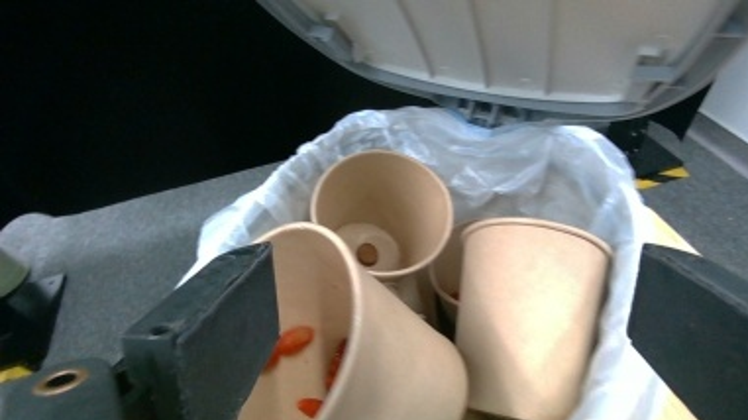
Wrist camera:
(1) Not the length, the width: how wide is the upright cup? Tell me briefly.
Solution: Roughly 5.8 cm.
